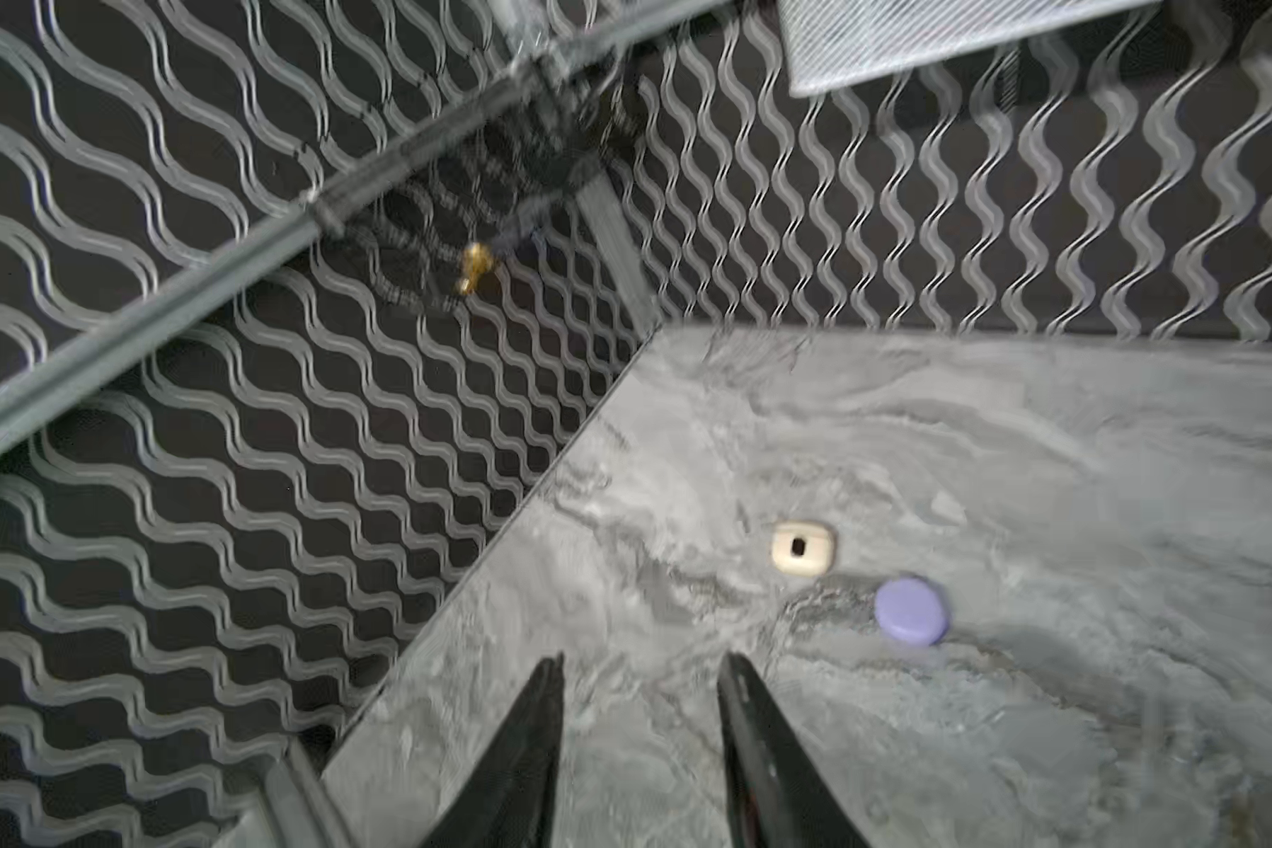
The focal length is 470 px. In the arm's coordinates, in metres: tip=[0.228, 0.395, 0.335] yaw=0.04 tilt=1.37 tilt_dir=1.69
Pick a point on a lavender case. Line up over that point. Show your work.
Lavender case: pixel (912, 611)
Where the gripper would land: below the image
Error right in the image ~ 0.104 m
Error up in the image ~ 0.149 m
Image right, in the arm's axes = (cos(yaw), sin(yaw)) = (cos(0.04), sin(0.04)) = (0.999, 0.040)
Image up, in the arm's axes = (-sin(yaw), cos(yaw)) = (-0.040, 0.999)
Move = error right * image right + error up * image up = 0.104 * (0.999, 0.040) + 0.149 * (-0.040, 0.999) = (0.098, 0.153) m
New position = tip + move = (0.228, 0.395) + (0.098, 0.153) = (0.326, 0.548) m
Distance to move = sqrt(0.098**2 + 0.153**2) = 0.182 m
Lined up before moving (within 0.02 m)? 0.182 >= 0.02, so no
